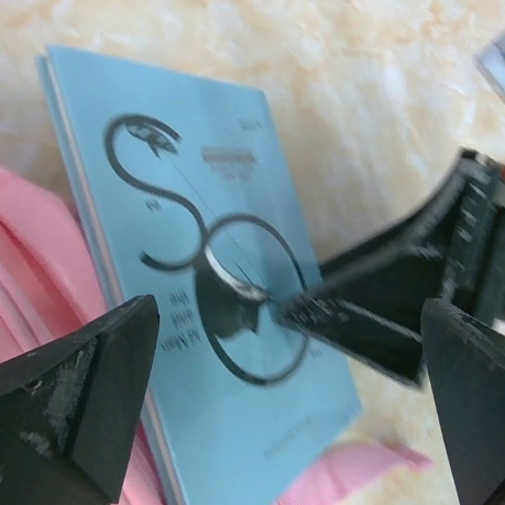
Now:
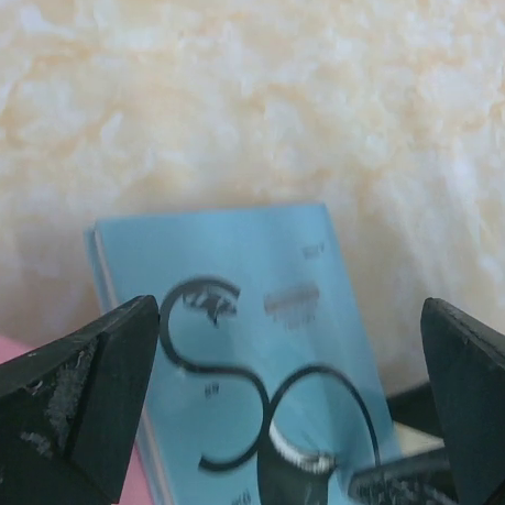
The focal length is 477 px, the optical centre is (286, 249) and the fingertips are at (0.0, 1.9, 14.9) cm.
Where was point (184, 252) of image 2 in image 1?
[129, 91]
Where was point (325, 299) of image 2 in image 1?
[260, 166]
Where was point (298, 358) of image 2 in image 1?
[233, 205]
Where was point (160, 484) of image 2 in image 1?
[105, 263]
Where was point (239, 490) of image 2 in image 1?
[176, 288]
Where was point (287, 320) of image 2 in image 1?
[224, 172]
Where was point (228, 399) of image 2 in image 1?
[168, 217]
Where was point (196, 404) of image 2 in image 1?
[139, 212]
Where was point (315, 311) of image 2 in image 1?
[250, 173]
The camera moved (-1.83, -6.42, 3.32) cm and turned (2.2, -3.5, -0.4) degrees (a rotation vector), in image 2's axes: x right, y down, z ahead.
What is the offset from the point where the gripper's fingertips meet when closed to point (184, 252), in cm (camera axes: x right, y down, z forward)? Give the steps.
In image 1: (129, 91)
Lens distortion: small
Without the rotation = (129, 91) rotated by (-2.2, 3.5, 0.4) degrees = (163, 113)
Disparity in y = 113 − 252 = -139 px
Pixels from centre = 113 − 249 = -136 px
Depth = (focal length × move down − pixels from centre × move ahead) / disparity = (477 × (-6.42) − (-136) × 3.32) / (-139) = (-3062.34 − (-451.52)) / (-139) = -2610.82 / (-139) = 18.8 cm
Right of the camera = (x − centre x) × depth / focal length = (184 − 286) × 18.8 / 477 = -4.0 cm
Down from the camera = (y − centre y) × depth / focal length = (252 − 249) × 18.8 / 477 = 0.1 cm
Offset = (right, down, depth) − fingertips = (-4.0, 0.1, 18.8) − (0.0, 1.9, 14.9) = (-4.0, -1.8, 3.9) cm
Between the fingers? no
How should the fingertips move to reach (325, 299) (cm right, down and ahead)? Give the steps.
In image 1: (260, 166)
Lens distortion: small
Without the rotation = (260, 166) rotated by (-2.2, 3.5, 0.4) degrees = (290, 185)
Disparity in y = 185 − 299 = -114 px
Pixels from centre = 185 − 249 = -64 px
Depth = (focal length × move down − pixels from centre × move ahead) / disparity = (477 × (-6.42) − (-64) × 3.32) / (-114) = (-3062.34 − (-212.48)) / (-114) = -2849.86 / (-114) = 25.0 cm
Right of the camera = (x − centre x) × depth / focal length = (325 − 286) × 25.0 / 477 = 2.0 cm
Down from the camera = (y − centre y) × depth / focal length = (299 − 249) × 25.0 / 477 = 2.6 cm
Offset = (right, down, depth) − fingertips = (2.0, 2.6, 25.0) − (0.0, 1.9, 14.9) = (2.0, 0.7, 10.1) cm
Between the fingers? no
